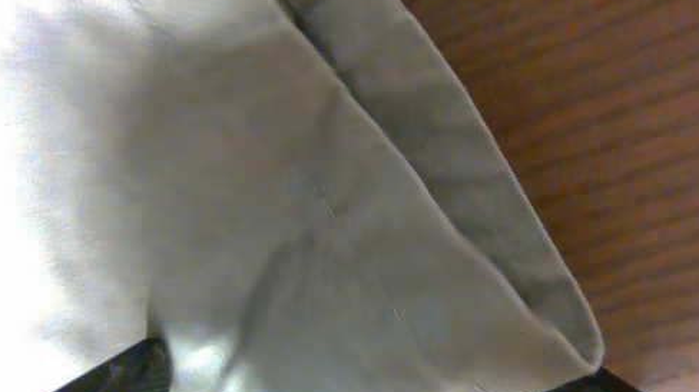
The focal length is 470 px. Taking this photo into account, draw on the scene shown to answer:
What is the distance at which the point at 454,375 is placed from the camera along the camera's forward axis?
0.318 ft

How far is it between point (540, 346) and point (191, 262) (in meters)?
0.078

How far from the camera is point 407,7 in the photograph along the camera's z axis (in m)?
0.090

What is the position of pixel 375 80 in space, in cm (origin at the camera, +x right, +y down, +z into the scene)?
(0.5, -2.2, 9.1)

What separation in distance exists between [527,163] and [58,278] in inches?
4.61

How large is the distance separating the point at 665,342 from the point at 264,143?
0.299ft

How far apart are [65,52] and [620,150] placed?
0.118 m

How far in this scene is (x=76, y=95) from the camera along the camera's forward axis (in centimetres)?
10.6

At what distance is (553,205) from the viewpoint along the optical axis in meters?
0.091

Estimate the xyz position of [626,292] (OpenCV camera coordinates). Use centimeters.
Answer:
(5.5, 1.9, 9.1)

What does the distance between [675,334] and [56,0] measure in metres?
0.145

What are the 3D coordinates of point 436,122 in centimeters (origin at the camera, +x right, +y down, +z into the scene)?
(1.7, -1.4, 9.0)

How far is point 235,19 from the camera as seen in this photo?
3.65 inches

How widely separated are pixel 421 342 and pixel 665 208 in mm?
54

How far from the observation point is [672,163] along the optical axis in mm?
85

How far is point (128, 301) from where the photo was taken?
0.379ft

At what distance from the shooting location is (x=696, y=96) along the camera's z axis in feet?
0.268

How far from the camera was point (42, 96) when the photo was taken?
109 millimetres
